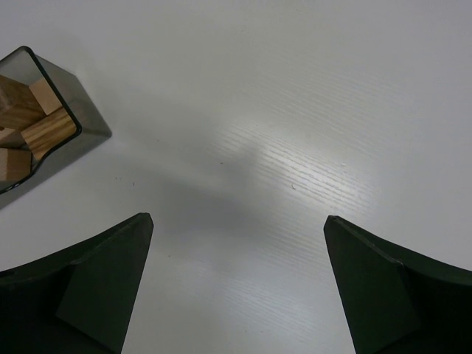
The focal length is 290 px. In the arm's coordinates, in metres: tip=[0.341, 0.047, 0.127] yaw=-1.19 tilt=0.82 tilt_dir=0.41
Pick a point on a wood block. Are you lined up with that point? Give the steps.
Wood block: pixel (20, 110)
Where the gripper would land if it went straight down: (241, 197)
Offset right in the image ≈ -0.183 m
Offset up in the image ≈ 0.078 m
Image right, in the arm's axes = (cos(yaw), sin(yaw)) = (cos(-1.19), sin(-1.19)) = (0.372, -0.928)
Image up, in the arm's axes = (-sin(yaw), cos(yaw)) = (0.928, 0.372)
Move = offset right * image right + offset up * image up = -0.183 * (0.372, -0.928) + 0.078 * (0.928, 0.372) = (0.004, 0.199) m
Goal = tip + move = (0.341, 0.047) + (0.004, 0.199) = (0.345, 0.246) m
Distance to move = sqrt(0.004^2 + 0.199^2) = 0.199 m
Lined up (within 0.02 m)? 0.199 >= 0.02, so no
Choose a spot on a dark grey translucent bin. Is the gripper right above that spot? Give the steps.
Dark grey translucent bin: pixel (23, 66)
Where the gripper would land if it went straight down: (241, 197)
Offset right in the image ≈ -0.188 m
Offset up in the image ≈ 0.117 m
Image right, in the arm's axes = (cos(yaw), sin(yaw)) = (cos(-1.19), sin(-1.19)) = (0.372, -0.928)
Image up, in the arm's axes = (-sin(yaw), cos(yaw)) = (0.928, 0.372)
Move = offset right * image right + offset up * image up = -0.188 * (0.372, -0.928) + 0.117 * (0.928, 0.372) = (0.039, 0.218) m
Goal = tip + move = (0.341, 0.047) + (0.039, 0.218) = (0.380, 0.265) m
Distance to move = sqrt(0.039^2 + 0.218^2) = 0.221 m
Lined up (within 0.02 m)? 0.221 >= 0.02, so no
